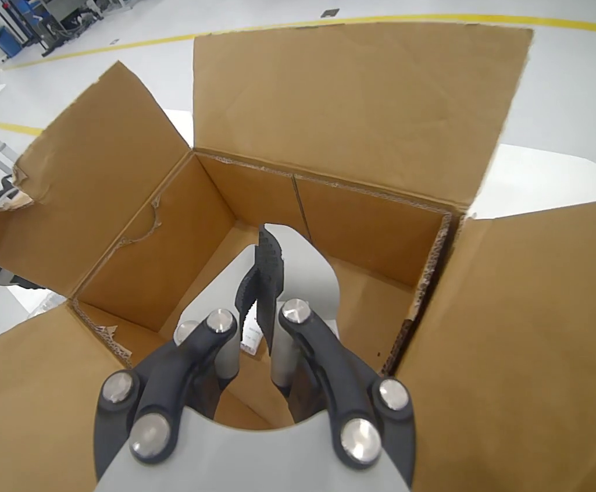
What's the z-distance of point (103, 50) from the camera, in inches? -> 114.4
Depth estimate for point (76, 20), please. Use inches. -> 144.4
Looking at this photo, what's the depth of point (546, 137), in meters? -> 1.167
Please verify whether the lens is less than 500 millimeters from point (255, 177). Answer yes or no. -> yes
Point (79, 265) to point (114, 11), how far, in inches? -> 220.8
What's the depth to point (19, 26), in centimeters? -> 369.8
